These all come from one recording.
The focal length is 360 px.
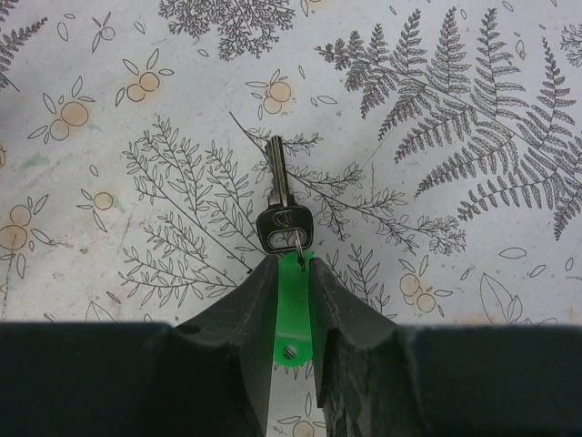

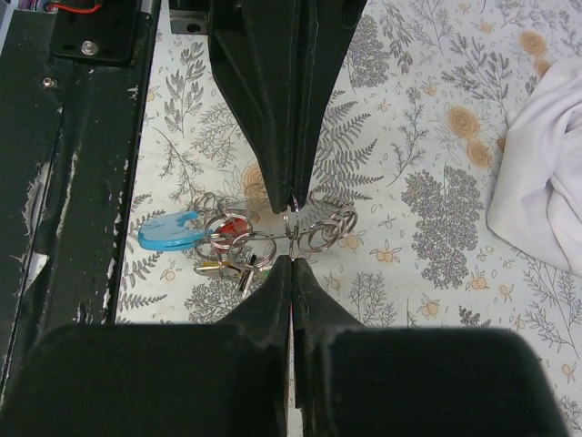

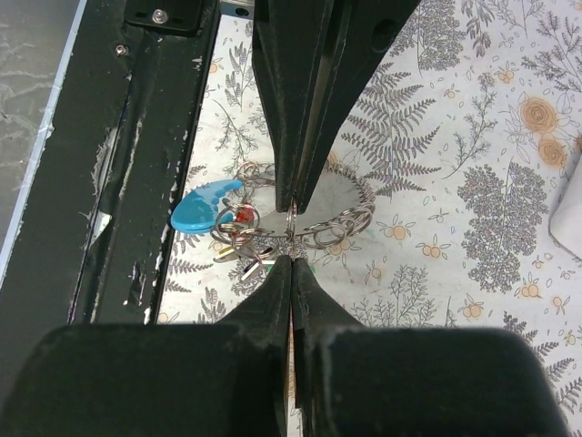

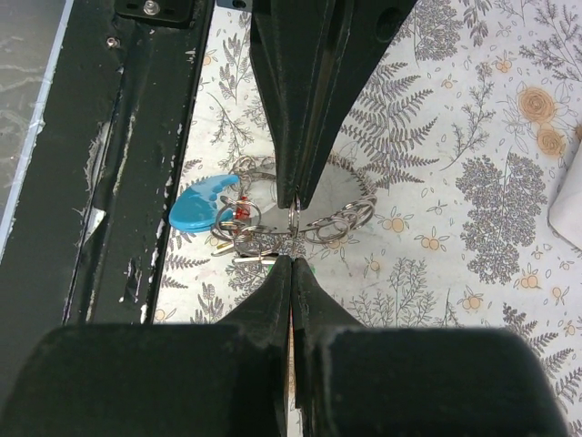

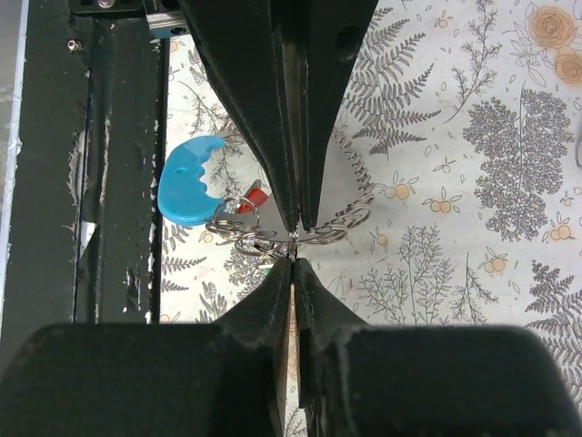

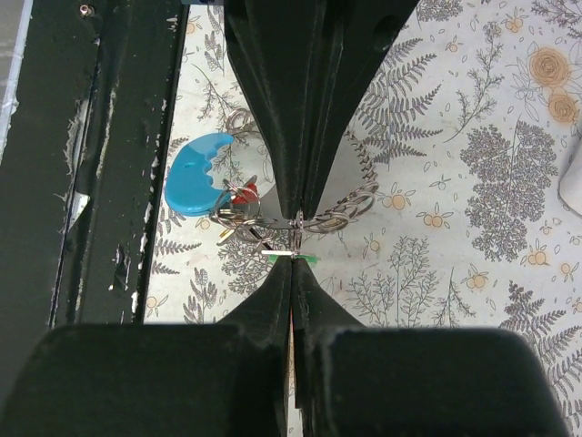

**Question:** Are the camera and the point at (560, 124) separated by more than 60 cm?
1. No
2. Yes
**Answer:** 1. No

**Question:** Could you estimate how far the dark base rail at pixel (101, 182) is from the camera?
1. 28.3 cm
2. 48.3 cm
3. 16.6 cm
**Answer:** 1. 28.3 cm

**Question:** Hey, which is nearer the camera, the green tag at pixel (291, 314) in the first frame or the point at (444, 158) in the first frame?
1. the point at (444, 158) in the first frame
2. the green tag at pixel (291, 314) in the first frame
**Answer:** 2. the green tag at pixel (291, 314) in the first frame

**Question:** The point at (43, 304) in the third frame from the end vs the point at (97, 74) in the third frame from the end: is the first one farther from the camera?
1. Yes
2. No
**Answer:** 2. No

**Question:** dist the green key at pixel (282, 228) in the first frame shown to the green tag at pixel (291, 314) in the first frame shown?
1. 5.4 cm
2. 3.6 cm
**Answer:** 2. 3.6 cm

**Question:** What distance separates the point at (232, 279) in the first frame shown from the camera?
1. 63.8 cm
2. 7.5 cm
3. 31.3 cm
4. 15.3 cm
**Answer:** 4. 15.3 cm

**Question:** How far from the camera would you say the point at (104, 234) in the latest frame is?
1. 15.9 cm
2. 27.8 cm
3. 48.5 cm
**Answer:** 2. 27.8 cm

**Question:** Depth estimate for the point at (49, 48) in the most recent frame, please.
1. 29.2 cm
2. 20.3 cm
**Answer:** 1. 29.2 cm

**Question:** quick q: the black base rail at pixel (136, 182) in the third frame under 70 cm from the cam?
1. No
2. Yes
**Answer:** 2. Yes

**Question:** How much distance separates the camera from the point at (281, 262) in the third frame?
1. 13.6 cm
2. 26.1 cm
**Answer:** 1. 13.6 cm

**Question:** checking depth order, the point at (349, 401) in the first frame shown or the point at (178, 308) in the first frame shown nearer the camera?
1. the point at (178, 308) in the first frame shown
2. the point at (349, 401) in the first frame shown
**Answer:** 2. the point at (349, 401) in the first frame shown

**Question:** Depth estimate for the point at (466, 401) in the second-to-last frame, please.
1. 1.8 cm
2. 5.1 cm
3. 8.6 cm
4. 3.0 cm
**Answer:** 4. 3.0 cm

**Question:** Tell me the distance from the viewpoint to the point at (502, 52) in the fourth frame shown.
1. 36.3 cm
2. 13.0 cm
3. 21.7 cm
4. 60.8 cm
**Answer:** 1. 36.3 cm

